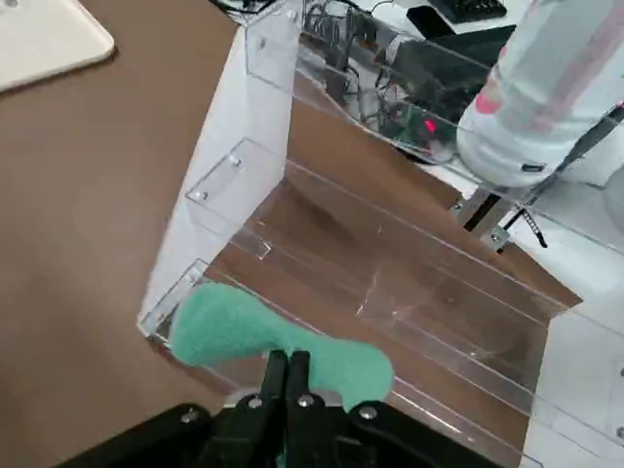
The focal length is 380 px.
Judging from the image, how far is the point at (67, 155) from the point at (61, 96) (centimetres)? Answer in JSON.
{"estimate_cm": 10.9}
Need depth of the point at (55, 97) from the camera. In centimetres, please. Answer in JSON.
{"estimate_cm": 48.2}
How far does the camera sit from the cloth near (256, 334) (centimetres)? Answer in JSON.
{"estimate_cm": 15.7}
